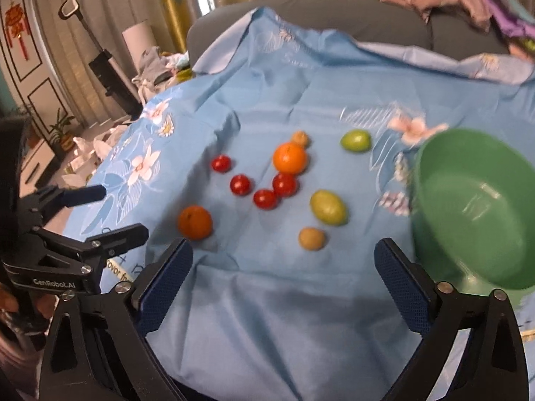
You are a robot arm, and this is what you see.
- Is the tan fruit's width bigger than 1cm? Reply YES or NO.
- YES
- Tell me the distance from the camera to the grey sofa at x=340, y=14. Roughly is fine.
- 49cm, roughly.
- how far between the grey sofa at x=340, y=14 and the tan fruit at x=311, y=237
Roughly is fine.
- ~58cm
